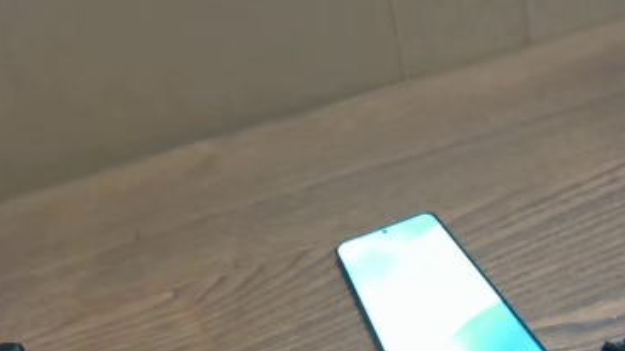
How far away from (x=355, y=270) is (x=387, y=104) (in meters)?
0.269

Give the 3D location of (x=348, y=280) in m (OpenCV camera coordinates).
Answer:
(0.023, 0.067, 0.357)

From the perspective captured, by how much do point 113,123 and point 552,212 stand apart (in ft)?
1.567

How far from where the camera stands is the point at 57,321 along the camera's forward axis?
0.408 metres

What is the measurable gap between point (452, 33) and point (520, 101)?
134mm

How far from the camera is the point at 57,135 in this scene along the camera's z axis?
0.638 meters

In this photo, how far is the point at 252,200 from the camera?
0.486 meters

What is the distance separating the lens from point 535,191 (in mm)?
399

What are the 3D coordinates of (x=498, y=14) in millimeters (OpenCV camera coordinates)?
(204, -177, 610)

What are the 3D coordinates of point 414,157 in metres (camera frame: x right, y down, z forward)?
(0.088, -0.015, 0.481)

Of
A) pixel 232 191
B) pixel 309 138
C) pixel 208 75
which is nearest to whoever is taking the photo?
pixel 232 191

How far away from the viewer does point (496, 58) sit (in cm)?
61.8

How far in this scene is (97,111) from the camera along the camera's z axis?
0.626 meters

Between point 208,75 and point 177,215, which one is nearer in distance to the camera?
point 177,215

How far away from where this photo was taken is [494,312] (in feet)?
0.991

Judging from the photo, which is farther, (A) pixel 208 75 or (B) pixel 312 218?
(A) pixel 208 75

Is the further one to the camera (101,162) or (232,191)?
(101,162)

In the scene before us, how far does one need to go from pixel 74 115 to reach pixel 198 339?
37.9 cm

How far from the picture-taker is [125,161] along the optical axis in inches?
25.80

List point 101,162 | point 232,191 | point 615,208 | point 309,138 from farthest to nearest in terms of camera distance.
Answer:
point 101,162, point 309,138, point 232,191, point 615,208

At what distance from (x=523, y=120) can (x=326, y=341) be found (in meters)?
0.282

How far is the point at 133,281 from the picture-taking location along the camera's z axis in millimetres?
426

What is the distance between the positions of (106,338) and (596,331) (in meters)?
0.305
